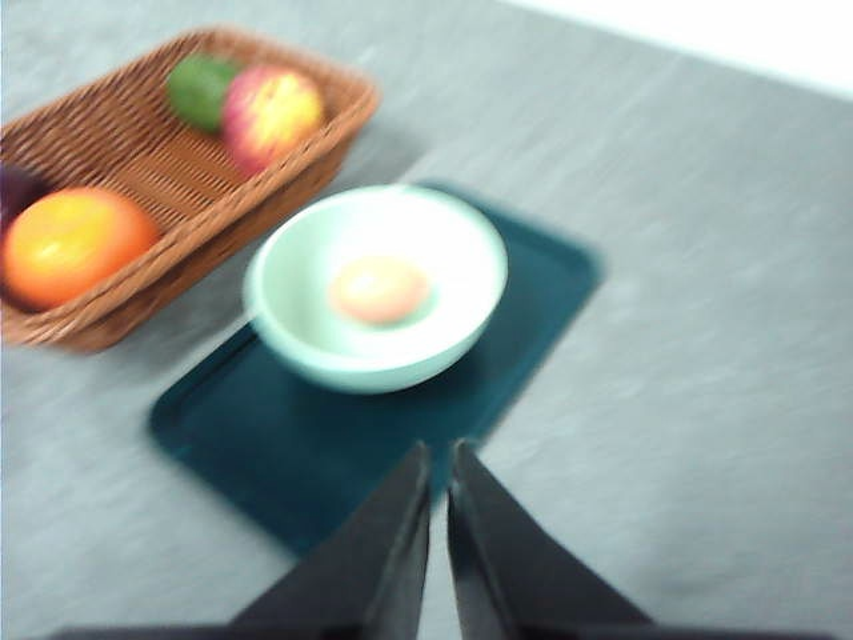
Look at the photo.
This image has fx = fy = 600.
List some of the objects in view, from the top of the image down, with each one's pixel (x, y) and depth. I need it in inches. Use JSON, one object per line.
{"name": "red yellow apple", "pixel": [267, 111], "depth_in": 15.8}
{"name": "brown wicker basket", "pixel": [119, 132], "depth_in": 17.9}
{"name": "dark purple eggplant", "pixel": [20, 187], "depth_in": 14.3}
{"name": "orange fruit", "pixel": [69, 240], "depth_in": 12.8}
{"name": "light green bowl", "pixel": [464, 256], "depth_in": 13.8}
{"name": "brown egg", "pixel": [372, 290], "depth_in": 13.7}
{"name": "dark green tray", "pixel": [297, 456], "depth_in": 12.5}

